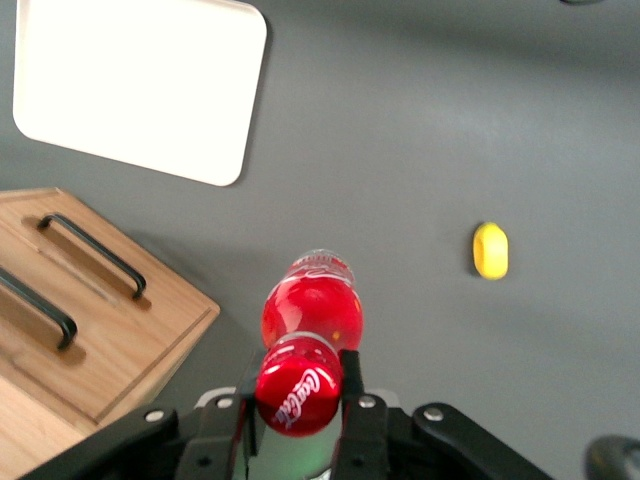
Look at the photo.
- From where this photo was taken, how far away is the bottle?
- 17.1 centimeters
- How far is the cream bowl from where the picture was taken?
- cream bowl not visible
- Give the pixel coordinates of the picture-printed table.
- not visible
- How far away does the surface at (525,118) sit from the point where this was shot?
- 57.2 centimeters
